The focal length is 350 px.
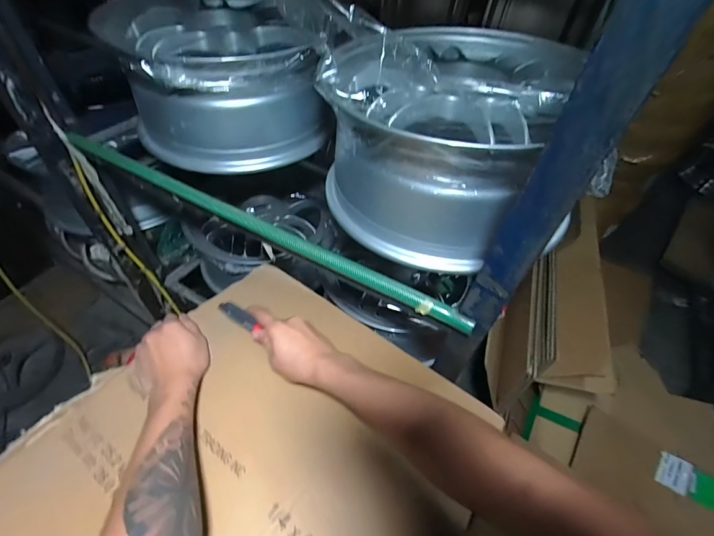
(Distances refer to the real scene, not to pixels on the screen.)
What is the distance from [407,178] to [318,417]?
1.130 feet

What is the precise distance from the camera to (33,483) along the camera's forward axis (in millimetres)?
411

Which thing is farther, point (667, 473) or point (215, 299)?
point (667, 473)

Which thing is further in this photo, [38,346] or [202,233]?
[38,346]

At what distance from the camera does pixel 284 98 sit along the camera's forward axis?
0.697 meters

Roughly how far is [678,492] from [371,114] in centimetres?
173.5

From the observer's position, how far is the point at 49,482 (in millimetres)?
413

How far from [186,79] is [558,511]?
2.455ft

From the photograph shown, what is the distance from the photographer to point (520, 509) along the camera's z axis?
295mm

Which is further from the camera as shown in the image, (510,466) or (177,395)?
(177,395)

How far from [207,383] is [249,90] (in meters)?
0.530

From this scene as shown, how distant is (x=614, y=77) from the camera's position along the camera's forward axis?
24.0 cm

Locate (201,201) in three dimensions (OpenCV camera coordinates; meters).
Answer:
(-0.284, -0.120, 0.637)

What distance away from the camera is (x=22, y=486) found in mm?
409

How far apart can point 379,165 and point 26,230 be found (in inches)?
94.08

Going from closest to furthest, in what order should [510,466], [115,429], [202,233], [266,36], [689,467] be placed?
[510,466] → [115,429] → [266,36] → [202,233] → [689,467]

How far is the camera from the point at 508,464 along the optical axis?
319 mm

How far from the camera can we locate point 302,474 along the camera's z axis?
427 mm

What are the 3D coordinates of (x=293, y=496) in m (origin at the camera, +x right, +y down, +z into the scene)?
(-0.075, 0.270, 0.413)

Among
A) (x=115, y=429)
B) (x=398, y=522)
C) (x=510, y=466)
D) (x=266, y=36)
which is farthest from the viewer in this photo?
(x=266, y=36)

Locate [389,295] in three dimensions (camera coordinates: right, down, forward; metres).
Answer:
(0.049, 0.042, 0.527)

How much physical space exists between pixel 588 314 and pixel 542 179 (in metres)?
1.319

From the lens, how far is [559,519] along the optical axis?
27.4 centimetres
